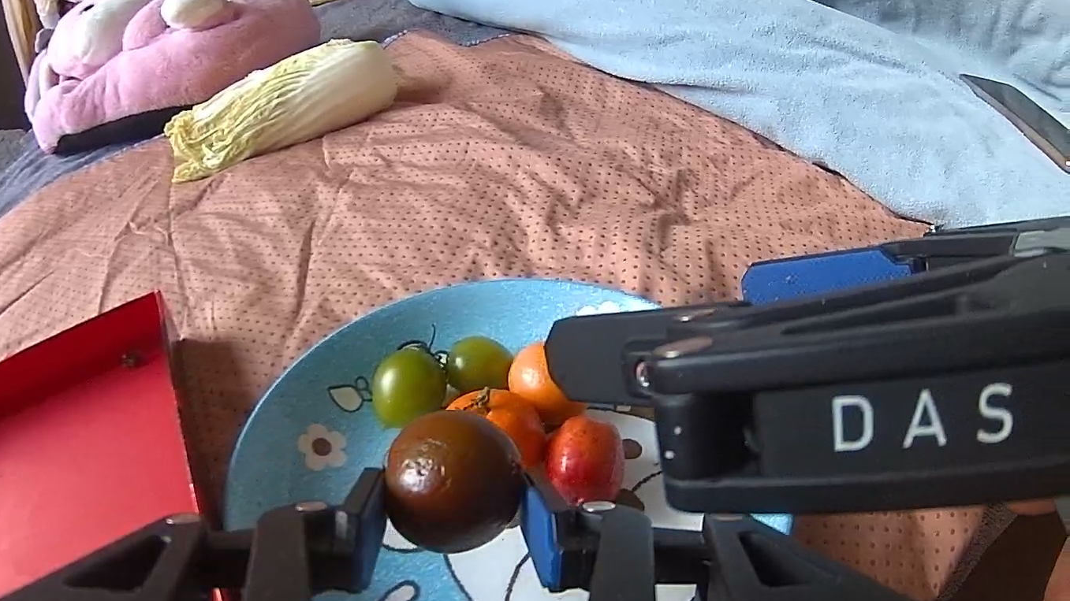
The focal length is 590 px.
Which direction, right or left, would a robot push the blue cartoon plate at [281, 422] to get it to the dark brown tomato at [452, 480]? right
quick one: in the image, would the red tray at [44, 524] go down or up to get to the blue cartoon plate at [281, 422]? up
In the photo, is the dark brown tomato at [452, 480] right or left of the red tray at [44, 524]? right
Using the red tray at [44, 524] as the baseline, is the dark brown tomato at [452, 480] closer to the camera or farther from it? closer
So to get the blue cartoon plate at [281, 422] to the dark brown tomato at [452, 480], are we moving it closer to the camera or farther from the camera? closer
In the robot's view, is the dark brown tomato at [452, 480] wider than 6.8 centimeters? no
